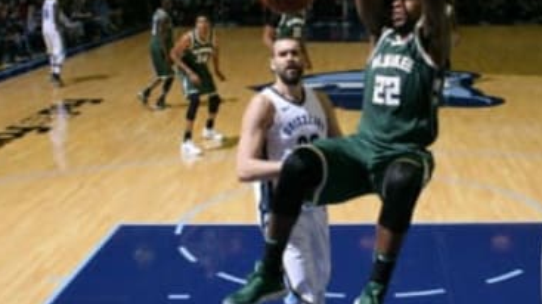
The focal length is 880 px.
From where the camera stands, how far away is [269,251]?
14.0 ft

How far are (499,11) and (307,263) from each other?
25.5 m

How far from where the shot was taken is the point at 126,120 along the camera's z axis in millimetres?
13270

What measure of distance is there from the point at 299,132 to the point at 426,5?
118cm

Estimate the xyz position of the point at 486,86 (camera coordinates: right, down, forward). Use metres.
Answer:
(3.88, -1.18, 15.47)

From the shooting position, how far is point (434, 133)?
161 inches

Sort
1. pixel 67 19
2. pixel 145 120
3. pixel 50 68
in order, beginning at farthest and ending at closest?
pixel 67 19
pixel 50 68
pixel 145 120

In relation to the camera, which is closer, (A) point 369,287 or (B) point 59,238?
(A) point 369,287

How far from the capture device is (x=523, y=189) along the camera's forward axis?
9.10m

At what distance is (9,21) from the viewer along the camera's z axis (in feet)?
65.3

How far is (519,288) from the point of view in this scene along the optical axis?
21.2ft

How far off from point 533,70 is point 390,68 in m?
14.2

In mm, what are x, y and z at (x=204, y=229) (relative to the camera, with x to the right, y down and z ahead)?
(-596, 704, 8154)

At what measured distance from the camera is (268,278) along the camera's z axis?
4.26 m

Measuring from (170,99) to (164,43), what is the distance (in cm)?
225

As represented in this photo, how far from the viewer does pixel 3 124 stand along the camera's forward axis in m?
13.2

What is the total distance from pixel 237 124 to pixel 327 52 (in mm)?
8061

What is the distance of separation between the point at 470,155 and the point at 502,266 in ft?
12.7

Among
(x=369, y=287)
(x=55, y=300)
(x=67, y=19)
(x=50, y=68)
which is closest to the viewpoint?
(x=369, y=287)

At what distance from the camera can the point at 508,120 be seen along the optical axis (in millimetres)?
12573

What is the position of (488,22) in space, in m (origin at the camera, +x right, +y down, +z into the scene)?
(7.13, -4.25, 28.15)

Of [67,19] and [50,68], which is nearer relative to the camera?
[50,68]

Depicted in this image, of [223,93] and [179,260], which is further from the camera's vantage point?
[223,93]
